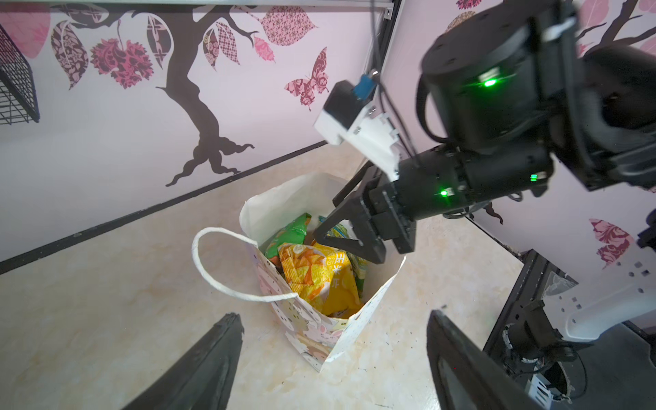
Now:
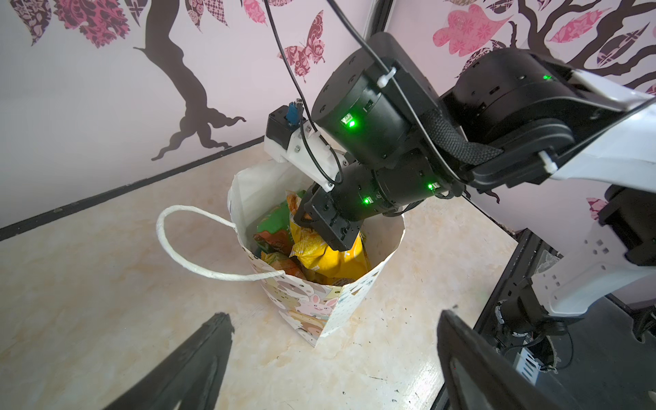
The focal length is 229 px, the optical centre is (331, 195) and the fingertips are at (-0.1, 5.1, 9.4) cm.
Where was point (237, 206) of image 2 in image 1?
[247, 230]
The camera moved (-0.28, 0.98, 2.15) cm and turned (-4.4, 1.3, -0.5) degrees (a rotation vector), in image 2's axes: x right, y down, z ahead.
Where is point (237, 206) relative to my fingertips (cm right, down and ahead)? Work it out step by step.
Match in image 1: (247, 230)
Lens distortion: small
Corrected for the turn = (247, 230) rotated by (4.4, -1.3, 0.5) degrees = (242, 212)
Parallax in y = 212 - 206 = 6 px, too small to triangulate
Estimated depth ≈ 30.2 cm
Right of the camera = (x - centre x) × depth / focal length = (237 - 331) × 30.2 / 229 = -12.4 cm
Down from the camera = (y - centre y) × depth / focal length = (206 - 195) × 30.2 / 229 = 1.5 cm
From the fingertips = (right, down, depth) - fingertips = (-12.4, 1.5, 30.2) - (-0.1, 5.1, 9.4) = (-12.3, -3.6, 20.8) cm
Between the fingers? no
